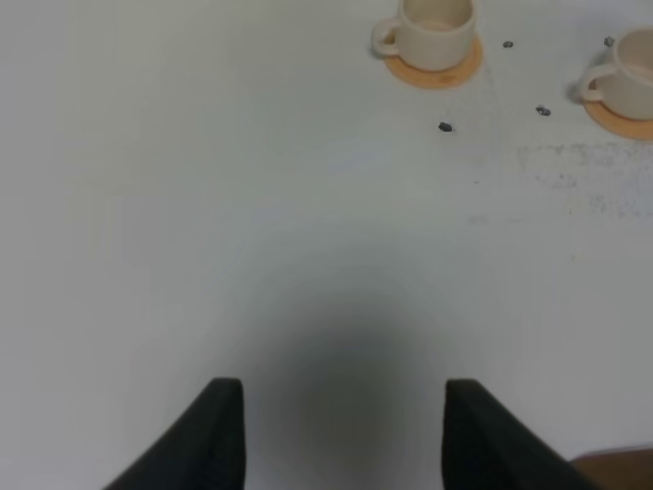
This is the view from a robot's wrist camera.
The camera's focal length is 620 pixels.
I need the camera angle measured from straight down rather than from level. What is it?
31°
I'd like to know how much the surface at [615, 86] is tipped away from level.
87°
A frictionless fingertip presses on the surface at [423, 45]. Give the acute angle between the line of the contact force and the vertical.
89°
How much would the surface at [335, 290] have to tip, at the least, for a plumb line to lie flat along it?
90°
